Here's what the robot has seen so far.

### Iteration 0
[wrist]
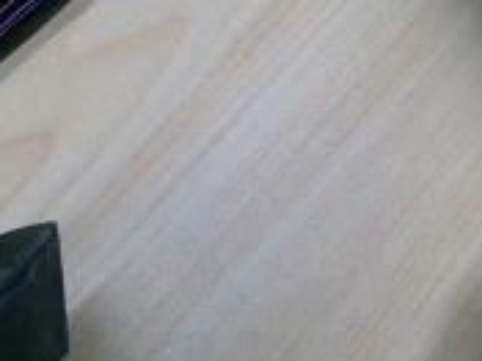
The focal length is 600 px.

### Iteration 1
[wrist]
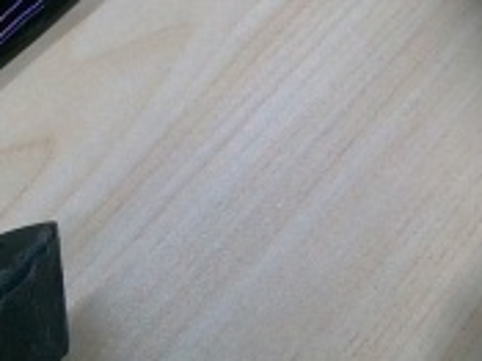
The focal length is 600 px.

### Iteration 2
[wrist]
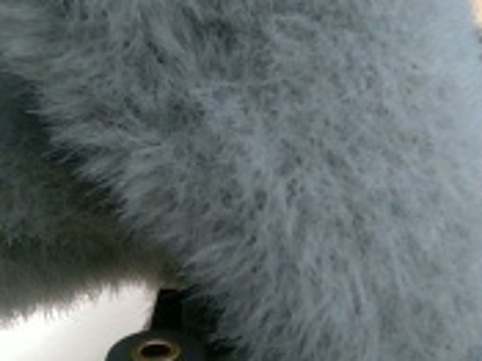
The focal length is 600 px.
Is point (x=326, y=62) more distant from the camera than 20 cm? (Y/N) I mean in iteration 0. N
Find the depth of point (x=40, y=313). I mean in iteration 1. 7.9 cm
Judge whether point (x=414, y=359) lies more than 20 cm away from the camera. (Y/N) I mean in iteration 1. N
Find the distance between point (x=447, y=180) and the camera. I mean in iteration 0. 11.8 cm
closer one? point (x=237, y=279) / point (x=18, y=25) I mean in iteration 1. point (x=237, y=279)
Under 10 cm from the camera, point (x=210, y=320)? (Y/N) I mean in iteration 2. Y
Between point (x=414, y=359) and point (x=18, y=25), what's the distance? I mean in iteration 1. 10.6 cm
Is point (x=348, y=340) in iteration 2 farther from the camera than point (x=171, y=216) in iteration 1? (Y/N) N
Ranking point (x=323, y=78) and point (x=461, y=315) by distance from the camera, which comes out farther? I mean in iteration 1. point (x=323, y=78)
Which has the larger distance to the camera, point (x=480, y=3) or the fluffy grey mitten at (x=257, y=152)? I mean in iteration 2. point (x=480, y=3)
